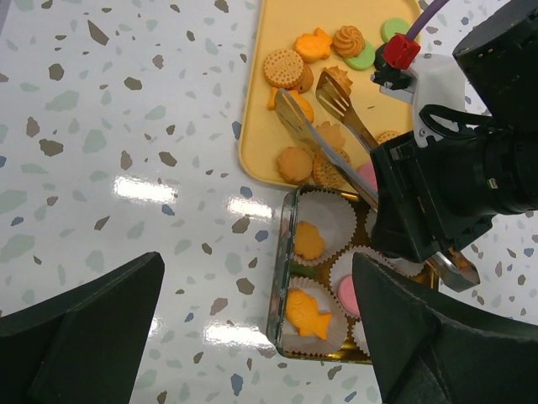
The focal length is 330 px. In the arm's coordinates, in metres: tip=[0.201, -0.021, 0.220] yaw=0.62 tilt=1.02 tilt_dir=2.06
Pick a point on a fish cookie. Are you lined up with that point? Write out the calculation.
Fish cookie: at (308, 314)
Going straight down, the gripper lands at: (221, 259)
Error right in the image: about 0.089 m
Error up in the image: about -0.058 m
Image right, in the arm's axes = (cos(yaw), sin(yaw)) = (cos(0.62), sin(0.62)) = (0.814, 0.581)
Image up, in the arm's axes = (-sin(yaw), cos(yaw)) = (-0.581, 0.814)
Move = error right * image right + error up * image up = 0.089 * (0.814, 0.581) + (-0.058) * (-0.581, 0.814) = (0.106, 0.004) m
Goal = tip + move = (0.201, -0.021) + (0.106, 0.004) = (0.307, -0.017) m
Length of the move = sqrt(0.106^2 + 0.004^2) = 0.106 m
Lined up (within 0.02 m)? 0.106 >= 0.02, so no
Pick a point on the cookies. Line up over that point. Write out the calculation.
Cookies: at (284, 67)
Going straight down, the gripper lands at: (221, 259)
Error right in the image: about 0.065 m
Error up in the image: about 0.220 m
Image right, in the arm's axes = (cos(yaw), sin(yaw)) = (cos(0.62), sin(0.62)) = (0.814, 0.581)
Image up, in the arm's axes = (-sin(yaw), cos(yaw)) = (-0.581, 0.814)
Move = error right * image right + error up * image up = 0.065 * (0.814, 0.581) + 0.220 * (-0.581, 0.814) = (-0.075, 0.217) m
Goal = tip + move = (0.201, -0.021) + (-0.075, 0.217) = (0.126, 0.196) m
Length of the move = sqrt((-0.075)^2 + 0.217^2) = 0.230 m
Lined up before the move (within 0.02 m)? 0.230 >= 0.02, so no
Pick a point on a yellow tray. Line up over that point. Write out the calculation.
Yellow tray: at (252, 126)
Going straight down, the gripper lands at: (221, 259)
Error right in the image: about 0.031 m
Error up in the image: about 0.151 m
Image right, in the arm's axes = (cos(yaw), sin(yaw)) = (cos(0.62), sin(0.62)) = (0.814, 0.581)
Image up, in the arm's axes = (-sin(yaw), cos(yaw)) = (-0.581, 0.814)
Move = error right * image right + error up * image up = 0.031 * (0.814, 0.581) + 0.151 * (-0.581, 0.814) = (-0.062, 0.141) m
Goal = tip + move = (0.201, -0.021) + (-0.062, 0.141) = (0.139, 0.120) m
Length of the move = sqrt((-0.062)^2 + 0.141^2) = 0.154 m
Lined up before the move (within 0.02 m)? 0.154 >= 0.02, so no
